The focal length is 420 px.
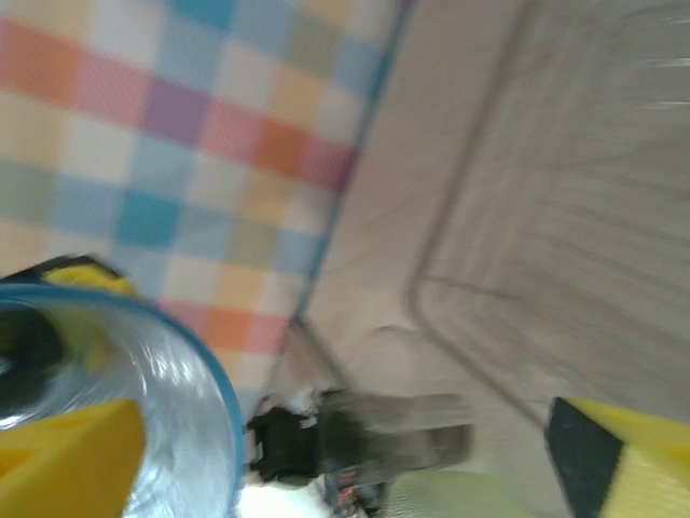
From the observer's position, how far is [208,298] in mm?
759

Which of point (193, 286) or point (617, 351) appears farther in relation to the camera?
point (193, 286)

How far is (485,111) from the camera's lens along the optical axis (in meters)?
0.492

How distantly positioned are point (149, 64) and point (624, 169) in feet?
1.981

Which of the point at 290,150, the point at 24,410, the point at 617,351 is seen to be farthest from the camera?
the point at 290,150

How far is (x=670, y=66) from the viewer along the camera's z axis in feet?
1.090

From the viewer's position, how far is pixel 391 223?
0.609 meters

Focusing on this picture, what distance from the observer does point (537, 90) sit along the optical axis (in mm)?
436

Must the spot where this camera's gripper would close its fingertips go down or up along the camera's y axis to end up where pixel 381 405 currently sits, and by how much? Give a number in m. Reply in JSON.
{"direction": "down", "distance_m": 0.093}

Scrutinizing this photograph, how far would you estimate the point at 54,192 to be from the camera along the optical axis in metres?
0.602

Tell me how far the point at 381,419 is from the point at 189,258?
1.590 feet

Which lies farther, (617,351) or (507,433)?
(507,433)

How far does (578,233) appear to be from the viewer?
14.55 inches

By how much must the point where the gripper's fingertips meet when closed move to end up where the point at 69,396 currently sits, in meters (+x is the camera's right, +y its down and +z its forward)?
(-0.110, 0.019, 0.075)

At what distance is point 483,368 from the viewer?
428mm

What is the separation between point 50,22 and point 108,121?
0.130m

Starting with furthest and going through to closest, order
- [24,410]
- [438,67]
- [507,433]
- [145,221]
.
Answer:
[145,221]
[438,67]
[507,433]
[24,410]

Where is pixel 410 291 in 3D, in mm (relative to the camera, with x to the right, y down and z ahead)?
(91, 41, 548)

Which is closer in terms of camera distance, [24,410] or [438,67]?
[24,410]

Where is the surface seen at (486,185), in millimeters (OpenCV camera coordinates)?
(164, -84, 471)

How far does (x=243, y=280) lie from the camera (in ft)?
2.547

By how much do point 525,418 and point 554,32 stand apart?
15.04 inches

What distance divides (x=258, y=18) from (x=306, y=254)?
40.1cm

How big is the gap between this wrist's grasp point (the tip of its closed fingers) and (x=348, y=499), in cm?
54.7

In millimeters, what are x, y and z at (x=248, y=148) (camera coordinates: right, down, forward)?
(-151, -185, 701)

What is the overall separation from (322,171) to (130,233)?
339mm

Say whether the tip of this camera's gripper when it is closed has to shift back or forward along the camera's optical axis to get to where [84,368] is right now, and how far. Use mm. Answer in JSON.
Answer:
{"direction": "forward", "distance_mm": 84}
